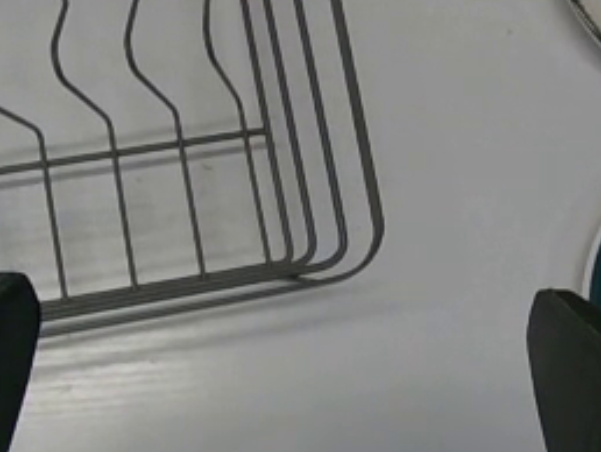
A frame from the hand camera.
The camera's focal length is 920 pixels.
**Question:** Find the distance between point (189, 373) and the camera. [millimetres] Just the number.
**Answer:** 418

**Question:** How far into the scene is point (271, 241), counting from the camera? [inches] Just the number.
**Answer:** 17.1

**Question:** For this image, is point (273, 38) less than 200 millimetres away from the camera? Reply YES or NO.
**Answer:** NO

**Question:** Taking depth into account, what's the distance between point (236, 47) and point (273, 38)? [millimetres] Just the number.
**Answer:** 19

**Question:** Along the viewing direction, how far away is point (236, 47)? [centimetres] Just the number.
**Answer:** 45.1

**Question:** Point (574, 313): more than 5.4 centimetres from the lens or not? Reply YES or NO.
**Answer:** YES

